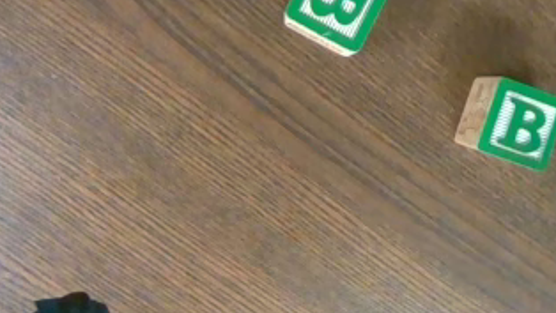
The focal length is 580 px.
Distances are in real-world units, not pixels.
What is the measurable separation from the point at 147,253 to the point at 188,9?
9.8cm

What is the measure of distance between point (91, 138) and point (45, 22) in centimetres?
4.7

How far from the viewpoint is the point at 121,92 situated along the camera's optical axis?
9.38 inches

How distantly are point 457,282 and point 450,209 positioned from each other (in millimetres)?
32

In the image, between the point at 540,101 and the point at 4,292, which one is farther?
the point at 4,292

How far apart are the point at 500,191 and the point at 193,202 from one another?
0.129 m

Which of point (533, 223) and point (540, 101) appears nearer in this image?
point (540, 101)

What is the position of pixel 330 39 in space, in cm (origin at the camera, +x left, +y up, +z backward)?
(-1.9, 4.2, -20.4)

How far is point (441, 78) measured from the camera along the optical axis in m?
0.235

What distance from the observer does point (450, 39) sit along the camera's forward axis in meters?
0.233

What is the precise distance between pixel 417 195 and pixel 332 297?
56 millimetres

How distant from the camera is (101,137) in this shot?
0.789 feet

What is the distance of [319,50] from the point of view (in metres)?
0.234

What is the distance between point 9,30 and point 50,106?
0.032m

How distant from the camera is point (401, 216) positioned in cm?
24.2

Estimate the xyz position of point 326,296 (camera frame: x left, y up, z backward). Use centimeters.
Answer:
(-2.1, -5.9, -24.7)

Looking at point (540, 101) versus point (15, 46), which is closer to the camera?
point (540, 101)

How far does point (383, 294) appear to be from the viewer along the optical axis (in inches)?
9.69

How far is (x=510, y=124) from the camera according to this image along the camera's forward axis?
20.6 centimetres

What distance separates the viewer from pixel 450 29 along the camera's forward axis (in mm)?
232

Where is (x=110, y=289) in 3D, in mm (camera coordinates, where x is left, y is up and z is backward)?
(64, -52, -248)
